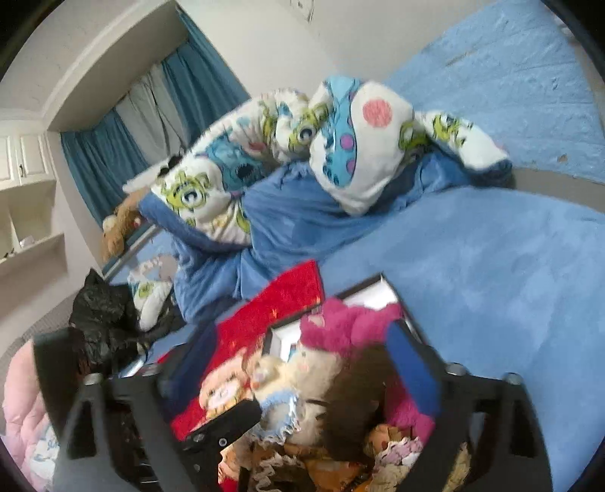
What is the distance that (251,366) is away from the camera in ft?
1.244

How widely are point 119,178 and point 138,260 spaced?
0.991 meters

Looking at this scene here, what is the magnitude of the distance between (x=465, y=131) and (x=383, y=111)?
0.695 ft

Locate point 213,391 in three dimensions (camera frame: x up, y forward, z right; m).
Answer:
(-0.260, 0.371, -0.168)

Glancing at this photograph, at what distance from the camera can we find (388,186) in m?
0.575

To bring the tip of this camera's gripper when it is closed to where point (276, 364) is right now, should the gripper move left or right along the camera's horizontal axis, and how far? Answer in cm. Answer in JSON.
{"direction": "left", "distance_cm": 2.9}

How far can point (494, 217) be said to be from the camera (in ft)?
0.999

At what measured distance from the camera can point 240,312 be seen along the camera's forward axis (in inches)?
24.24

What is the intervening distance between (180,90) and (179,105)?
0.482ft

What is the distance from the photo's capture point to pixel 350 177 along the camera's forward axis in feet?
1.854

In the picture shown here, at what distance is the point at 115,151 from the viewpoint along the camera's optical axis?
58.03 inches

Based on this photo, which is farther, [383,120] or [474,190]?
[383,120]

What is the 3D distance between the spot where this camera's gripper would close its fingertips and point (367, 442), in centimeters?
12.3

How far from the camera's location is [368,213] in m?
0.630

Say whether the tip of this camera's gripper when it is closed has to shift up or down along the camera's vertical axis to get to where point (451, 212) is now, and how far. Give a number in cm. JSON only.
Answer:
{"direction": "up", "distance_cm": 13.1}

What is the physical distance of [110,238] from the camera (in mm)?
1070

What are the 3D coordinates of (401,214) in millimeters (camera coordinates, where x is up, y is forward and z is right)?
(109, 557, 258)

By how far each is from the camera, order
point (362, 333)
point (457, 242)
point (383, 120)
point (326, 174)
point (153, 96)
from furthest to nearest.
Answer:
1. point (153, 96)
2. point (326, 174)
3. point (383, 120)
4. point (457, 242)
5. point (362, 333)

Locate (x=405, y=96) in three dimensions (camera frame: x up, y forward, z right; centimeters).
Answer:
(57.6, 63.0, 37.4)

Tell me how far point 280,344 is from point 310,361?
13.8 cm

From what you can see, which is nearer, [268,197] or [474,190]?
[474,190]

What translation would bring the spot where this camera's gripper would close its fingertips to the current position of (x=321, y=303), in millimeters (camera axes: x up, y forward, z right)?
(-37, 231, 31)

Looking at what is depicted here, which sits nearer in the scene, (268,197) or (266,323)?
(266,323)

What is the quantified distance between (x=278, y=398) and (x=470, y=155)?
1.873ft

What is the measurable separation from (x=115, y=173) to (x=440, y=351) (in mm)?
2388

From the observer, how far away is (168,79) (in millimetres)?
1306

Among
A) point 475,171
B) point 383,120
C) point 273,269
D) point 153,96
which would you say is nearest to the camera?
point 475,171
